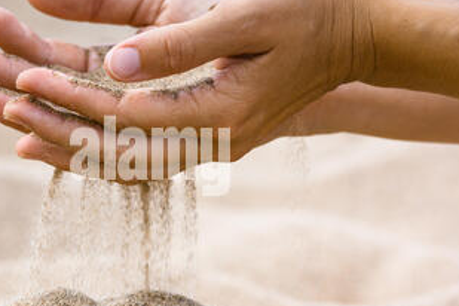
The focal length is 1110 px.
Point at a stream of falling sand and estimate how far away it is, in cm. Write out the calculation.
Position in the image: (115, 235)
Edges: (34, 241), (196, 229)
Size in pixels = sqrt((196 - 34)^2 + (241 - 229)^2) = 162 px
Actual size ≈ 7.1 cm
Depth = focal length * actual size / size in pixels = 1110 * 7.1 / 162 = 48.6 cm
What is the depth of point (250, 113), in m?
0.460
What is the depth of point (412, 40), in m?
0.482
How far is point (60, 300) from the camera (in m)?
0.468
